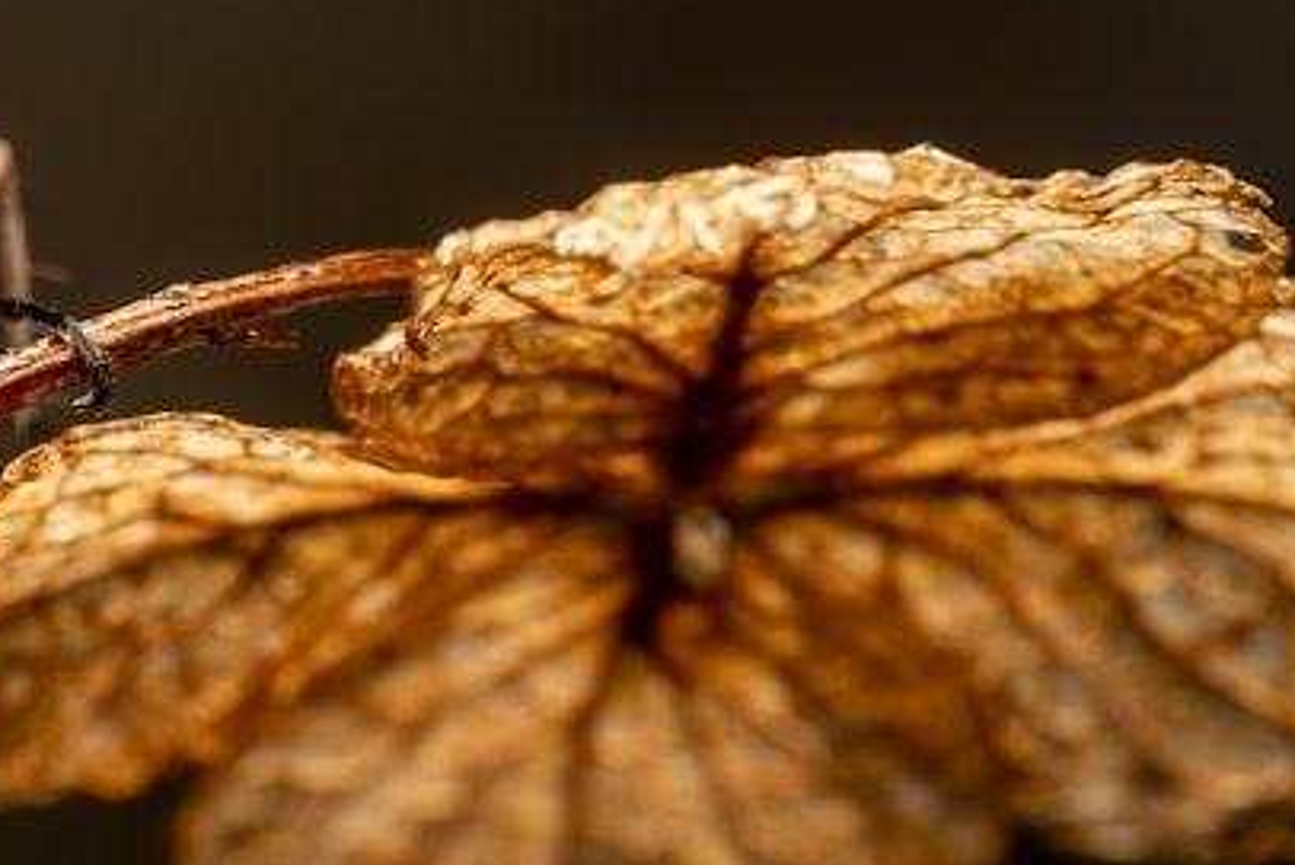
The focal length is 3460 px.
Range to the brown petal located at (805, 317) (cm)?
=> Around 4.4 centimeters
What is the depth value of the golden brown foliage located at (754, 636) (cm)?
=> Around 4.2 centimeters
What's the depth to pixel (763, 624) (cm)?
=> Around 4.2 centimeters
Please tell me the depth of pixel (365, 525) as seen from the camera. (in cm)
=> Around 4.4 centimeters
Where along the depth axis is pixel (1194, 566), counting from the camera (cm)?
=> Around 4.2 centimeters
